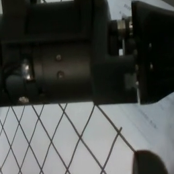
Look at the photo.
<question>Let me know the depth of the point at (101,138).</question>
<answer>0.379 m</answer>
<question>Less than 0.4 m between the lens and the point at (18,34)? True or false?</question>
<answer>true</answer>
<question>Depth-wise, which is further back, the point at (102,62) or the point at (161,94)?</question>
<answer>the point at (161,94)</answer>
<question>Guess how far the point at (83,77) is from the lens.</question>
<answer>0.221 m</answer>
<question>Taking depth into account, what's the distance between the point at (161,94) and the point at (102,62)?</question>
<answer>0.053 m</answer>
